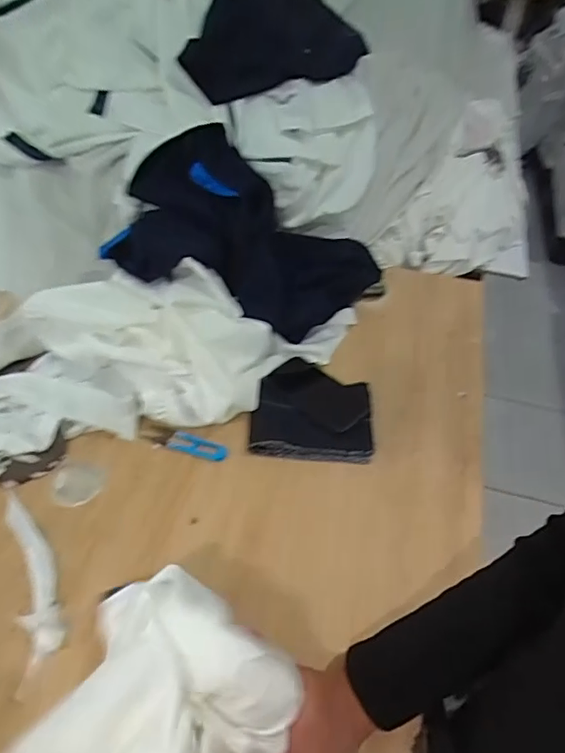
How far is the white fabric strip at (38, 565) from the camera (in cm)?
57.0
